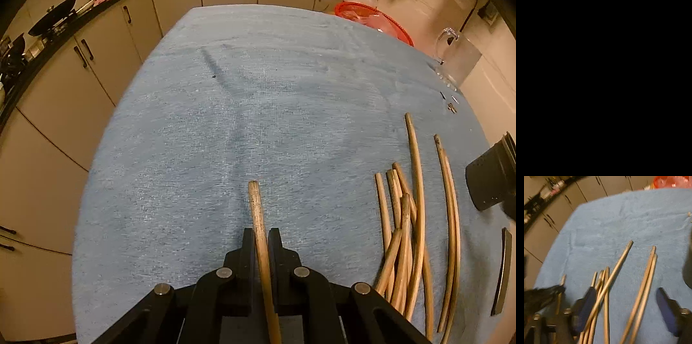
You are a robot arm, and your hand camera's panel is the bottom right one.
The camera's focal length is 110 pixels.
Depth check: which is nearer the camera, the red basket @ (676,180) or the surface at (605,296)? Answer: the surface at (605,296)
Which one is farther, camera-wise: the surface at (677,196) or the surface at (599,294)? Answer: the surface at (677,196)
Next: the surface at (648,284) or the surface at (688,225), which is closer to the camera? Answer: the surface at (648,284)
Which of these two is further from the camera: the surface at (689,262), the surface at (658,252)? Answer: the surface at (658,252)
